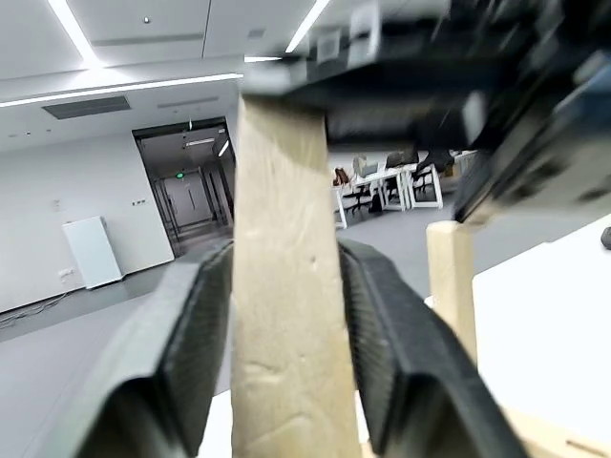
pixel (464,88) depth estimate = 94 mm
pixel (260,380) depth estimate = 74 mm
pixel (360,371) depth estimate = 73 mm
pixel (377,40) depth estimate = 90 mm
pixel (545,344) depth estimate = 347 mm
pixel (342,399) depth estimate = 74 mm
